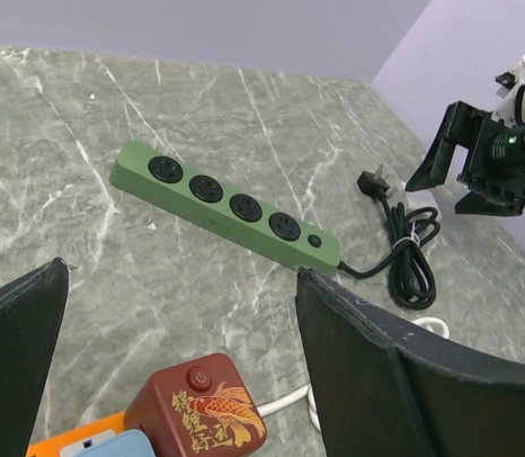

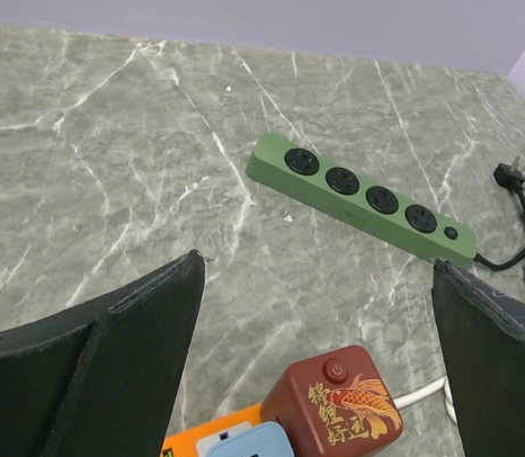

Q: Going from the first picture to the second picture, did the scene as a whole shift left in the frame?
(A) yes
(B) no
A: B
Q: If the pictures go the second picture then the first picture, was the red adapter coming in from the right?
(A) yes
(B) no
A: A
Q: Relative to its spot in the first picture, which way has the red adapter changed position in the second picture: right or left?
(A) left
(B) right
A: B
